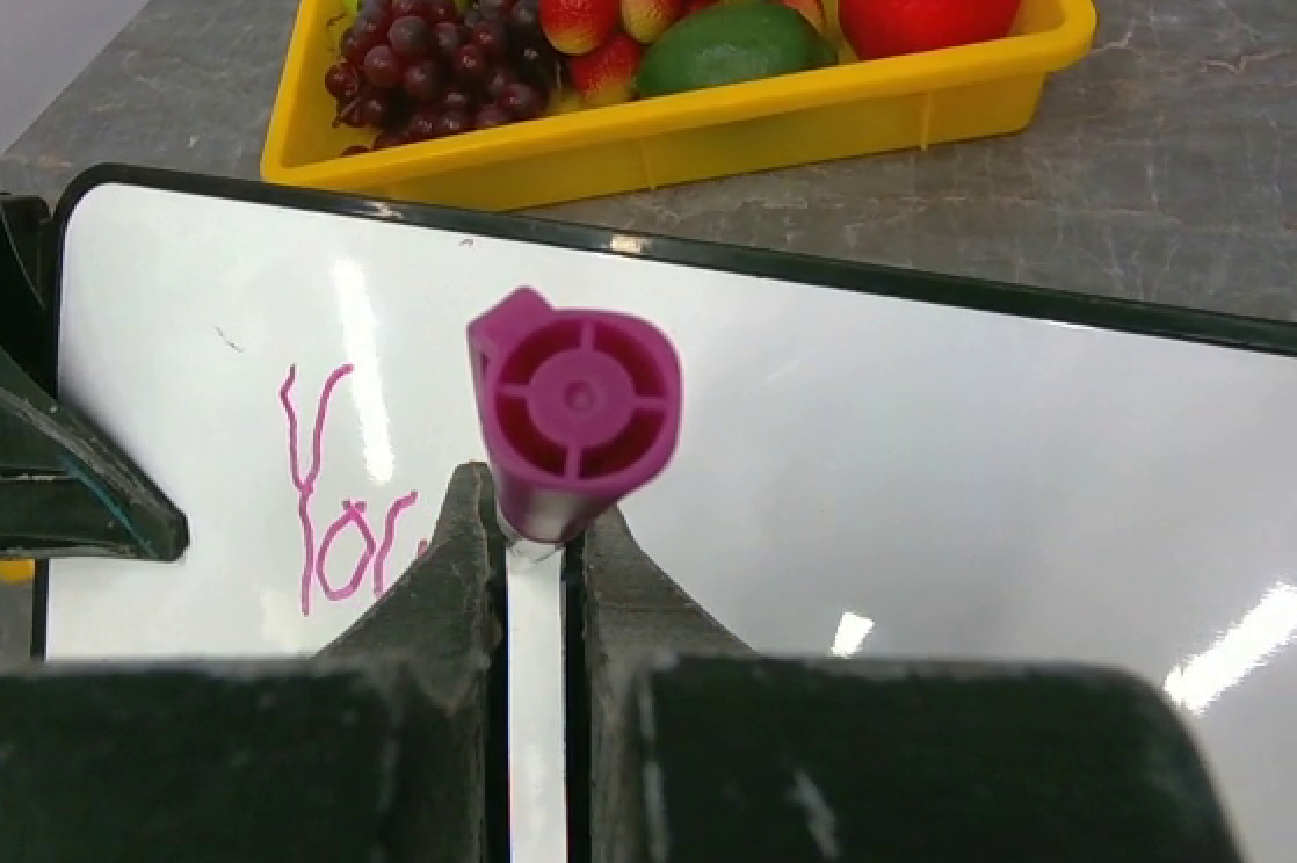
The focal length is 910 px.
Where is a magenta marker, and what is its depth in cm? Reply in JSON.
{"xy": [574, 386], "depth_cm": 6.4}
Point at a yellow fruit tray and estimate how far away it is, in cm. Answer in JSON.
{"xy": [966, 91], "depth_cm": 38.1}
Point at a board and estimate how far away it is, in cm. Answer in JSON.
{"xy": [924, 462], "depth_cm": 17.5}
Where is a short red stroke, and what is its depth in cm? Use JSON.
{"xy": [353, 520], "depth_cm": 23.5}
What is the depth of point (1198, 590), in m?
0.157
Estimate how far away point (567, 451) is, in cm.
6.5
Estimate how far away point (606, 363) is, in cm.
6.3
